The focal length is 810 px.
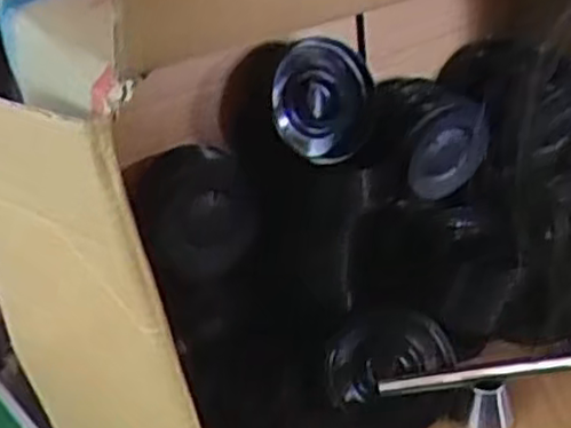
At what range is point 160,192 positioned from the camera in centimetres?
82.0

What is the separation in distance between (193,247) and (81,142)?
42.9 cm

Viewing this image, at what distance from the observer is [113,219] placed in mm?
441

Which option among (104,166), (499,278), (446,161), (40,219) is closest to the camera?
(104,166)

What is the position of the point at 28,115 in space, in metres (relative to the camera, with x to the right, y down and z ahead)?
(-0.143, -0.055, 0.446)

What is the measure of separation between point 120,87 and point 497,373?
504mm

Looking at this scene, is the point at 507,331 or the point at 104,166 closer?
the point at 104,166

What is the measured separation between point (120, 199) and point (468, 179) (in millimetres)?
590

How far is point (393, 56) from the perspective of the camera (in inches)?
36.51

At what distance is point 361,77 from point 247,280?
0.817ft

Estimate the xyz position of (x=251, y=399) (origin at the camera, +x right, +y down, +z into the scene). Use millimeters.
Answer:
(-35, 189, 821)

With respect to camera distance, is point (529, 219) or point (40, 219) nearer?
point (40, 219)

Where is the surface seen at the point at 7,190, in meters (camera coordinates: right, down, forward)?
(-0.183, -0.015, 0.530)

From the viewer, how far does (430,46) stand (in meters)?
0.96

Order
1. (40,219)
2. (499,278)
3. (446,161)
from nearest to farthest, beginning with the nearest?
(40,219), (499,278), (446,161)

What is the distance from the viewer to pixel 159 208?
82.3cm

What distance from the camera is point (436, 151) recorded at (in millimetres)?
892

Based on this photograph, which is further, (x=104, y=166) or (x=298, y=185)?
(x=298, y=185)

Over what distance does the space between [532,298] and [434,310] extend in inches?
3.98

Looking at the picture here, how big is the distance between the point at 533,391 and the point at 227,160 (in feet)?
1.25

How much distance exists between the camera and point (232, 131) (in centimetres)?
86.6

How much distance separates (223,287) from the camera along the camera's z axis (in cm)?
85.0

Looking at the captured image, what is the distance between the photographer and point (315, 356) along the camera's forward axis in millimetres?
845
